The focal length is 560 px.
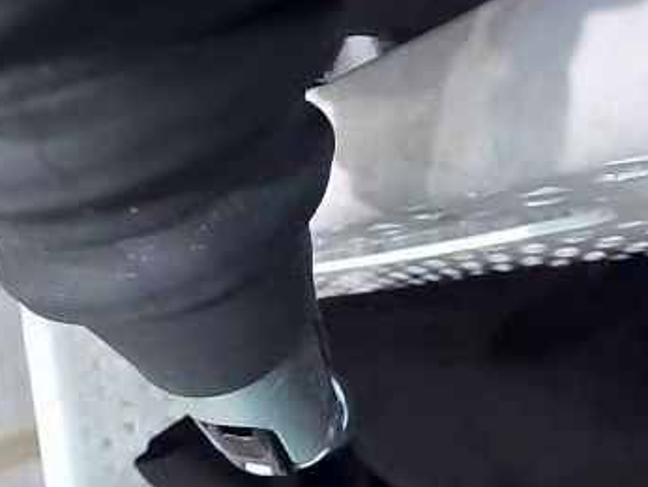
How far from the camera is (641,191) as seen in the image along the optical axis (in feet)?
0.31

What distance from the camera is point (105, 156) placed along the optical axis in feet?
0.16

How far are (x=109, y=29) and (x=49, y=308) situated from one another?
32mm

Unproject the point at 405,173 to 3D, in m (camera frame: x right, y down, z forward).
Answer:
(0.013, -0.011, 0.096)

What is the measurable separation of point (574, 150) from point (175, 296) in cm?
6.0

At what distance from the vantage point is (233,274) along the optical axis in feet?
0.20

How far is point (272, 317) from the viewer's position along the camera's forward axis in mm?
68

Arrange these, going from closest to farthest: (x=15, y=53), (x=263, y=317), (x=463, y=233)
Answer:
(x=15, y=53) → (x=263, y=317) → (x=463, y=233)

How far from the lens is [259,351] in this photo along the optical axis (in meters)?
0.07

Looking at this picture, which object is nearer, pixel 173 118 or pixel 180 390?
pixel 173 118

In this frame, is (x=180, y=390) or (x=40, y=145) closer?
(x=40, y=145)

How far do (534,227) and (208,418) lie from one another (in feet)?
0.26

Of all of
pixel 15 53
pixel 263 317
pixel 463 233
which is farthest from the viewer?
pixel 463 233

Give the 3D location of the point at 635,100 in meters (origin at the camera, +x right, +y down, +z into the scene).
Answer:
(0.040, -0.018, 0.078)

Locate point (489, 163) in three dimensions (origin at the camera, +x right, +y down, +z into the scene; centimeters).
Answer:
(2.5, -1.1, 8.8)

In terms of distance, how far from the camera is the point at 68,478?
0.18 m

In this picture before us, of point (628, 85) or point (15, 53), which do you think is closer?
point (15, 53)

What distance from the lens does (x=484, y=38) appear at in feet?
0.26

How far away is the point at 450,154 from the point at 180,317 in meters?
0.05

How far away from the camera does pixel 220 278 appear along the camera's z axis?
0.198ft

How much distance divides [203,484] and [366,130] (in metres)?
0.12

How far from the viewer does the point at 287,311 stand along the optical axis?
0.230 ft
